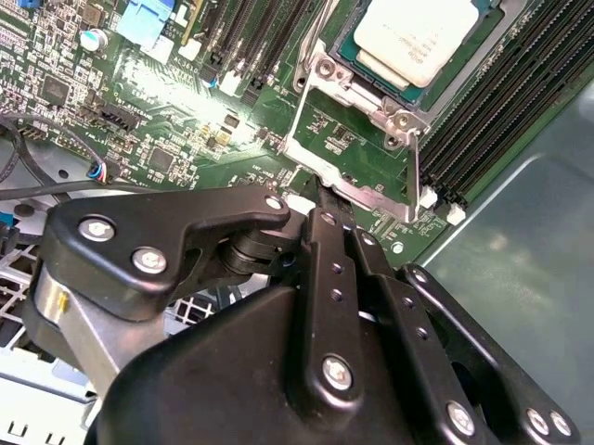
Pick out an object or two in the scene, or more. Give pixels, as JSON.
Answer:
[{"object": "cpu cover", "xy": [358, 194]}]

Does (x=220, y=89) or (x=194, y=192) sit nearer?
(x=194, y=192)

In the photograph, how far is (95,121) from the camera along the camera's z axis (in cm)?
18.8

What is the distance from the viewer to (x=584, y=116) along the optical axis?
17.4cm

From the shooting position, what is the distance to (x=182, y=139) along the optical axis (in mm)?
193

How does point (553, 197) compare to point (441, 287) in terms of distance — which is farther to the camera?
point (553, 197)

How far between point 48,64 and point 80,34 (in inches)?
0.90

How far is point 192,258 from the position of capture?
0.315ft

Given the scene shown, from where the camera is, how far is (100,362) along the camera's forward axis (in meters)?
0.064

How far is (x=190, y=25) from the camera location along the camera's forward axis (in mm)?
164

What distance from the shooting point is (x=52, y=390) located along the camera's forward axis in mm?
176

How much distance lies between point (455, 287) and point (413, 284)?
98 mm

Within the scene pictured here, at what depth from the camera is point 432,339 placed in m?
0.084

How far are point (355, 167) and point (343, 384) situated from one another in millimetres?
153

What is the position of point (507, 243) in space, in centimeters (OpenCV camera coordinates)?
(10.5, 1.1, 18.1)

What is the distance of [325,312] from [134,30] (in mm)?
152

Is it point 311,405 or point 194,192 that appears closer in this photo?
point 311,405

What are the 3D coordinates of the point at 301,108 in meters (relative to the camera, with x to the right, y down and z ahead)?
(0.003, -0.054, 0.178)
